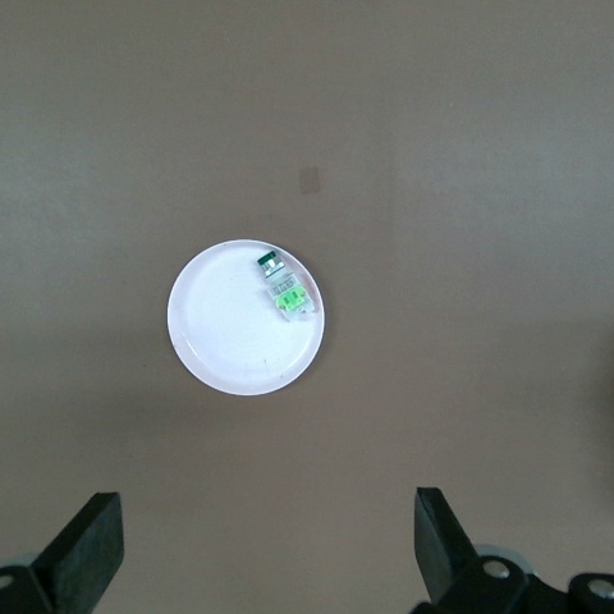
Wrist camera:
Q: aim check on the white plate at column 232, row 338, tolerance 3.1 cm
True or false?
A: false
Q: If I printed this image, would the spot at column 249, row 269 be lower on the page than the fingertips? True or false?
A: false
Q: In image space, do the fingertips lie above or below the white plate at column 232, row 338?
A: below
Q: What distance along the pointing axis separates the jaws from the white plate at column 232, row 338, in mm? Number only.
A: 438
